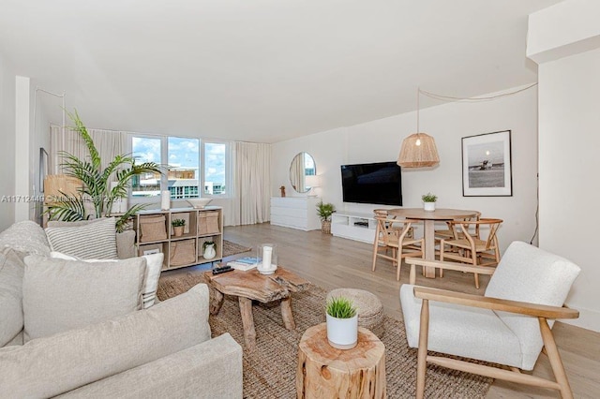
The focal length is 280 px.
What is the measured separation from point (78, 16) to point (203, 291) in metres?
2.40

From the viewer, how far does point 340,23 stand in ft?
7.50

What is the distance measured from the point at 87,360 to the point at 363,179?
5449 mm

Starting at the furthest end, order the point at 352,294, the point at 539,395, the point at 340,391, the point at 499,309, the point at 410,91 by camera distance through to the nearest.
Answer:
the point at 410,91, the point at 352,294, the point at 539,395, the point at 499,309, the point at 340,391

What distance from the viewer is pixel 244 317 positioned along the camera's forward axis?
209 centimetres

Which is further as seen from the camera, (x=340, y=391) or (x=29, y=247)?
(x=29, y=247)

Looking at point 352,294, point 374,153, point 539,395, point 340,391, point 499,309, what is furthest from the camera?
point 374,153

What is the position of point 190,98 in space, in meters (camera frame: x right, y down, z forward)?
(-1.60, -1.47, 4.12)

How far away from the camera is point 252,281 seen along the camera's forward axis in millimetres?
2137

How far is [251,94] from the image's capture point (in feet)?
13.0

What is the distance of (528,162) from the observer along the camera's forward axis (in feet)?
12.6

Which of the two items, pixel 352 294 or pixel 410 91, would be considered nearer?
pixel 352 294

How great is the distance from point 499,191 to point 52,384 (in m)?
4.97

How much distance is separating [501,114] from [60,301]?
5.13m

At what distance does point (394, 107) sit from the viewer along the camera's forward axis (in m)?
4.75

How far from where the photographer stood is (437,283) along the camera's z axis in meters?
3.30

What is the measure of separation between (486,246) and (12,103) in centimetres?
548

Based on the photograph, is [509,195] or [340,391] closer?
[340,391]

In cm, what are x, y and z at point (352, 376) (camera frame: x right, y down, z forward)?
(21, 69, 110)

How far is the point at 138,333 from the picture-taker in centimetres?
87

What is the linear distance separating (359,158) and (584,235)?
4165mm

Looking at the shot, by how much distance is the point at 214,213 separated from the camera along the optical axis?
13.1 feet

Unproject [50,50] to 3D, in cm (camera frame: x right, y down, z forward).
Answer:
(-234, -140, 263)
